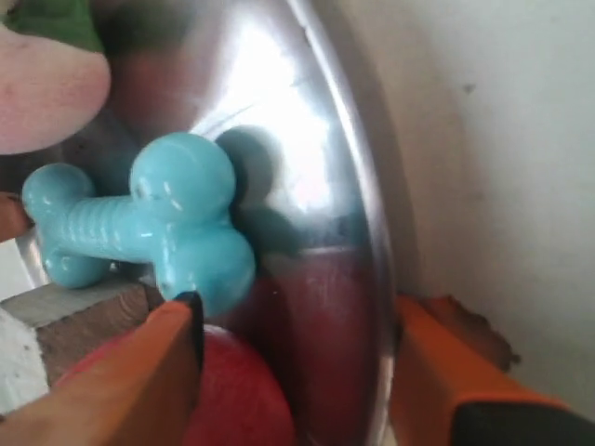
Operator: What's the camera's distance to the spot at (567,108)? [m] Round it. Number only.
Robot: 0.08
Operator: Which is further off, the spot at (340,152) or the spot at (565,47)?
Robot: spot at (340,152)
Operator: What's the camera's distance to the spot at (311,413)? [m] Round it. Number only.
Robot: 0.14
Operator: Check if the spot at (519,196) is closer to camera than the spot at (173,20). Write 1 for yes and 0 for no.
Robot: 1
Operator: The spot at (173,20) and the spot at (340,152): distance? [m] Round it. Number only.
Robot: 0.07
Operator: how far is it the spot at (519,196) to the spot at (545,47)
[m] Round it. Number only.
Robot: 0.03
Operator: Range to the spot at (545,47)? [m] Round it. Number only.
Robot: 0.08
Operator: Estimate the real-world distance between the spot at (565,47) and the spot at (567,108). [m] Round it. Number only.
Robot: 0.01
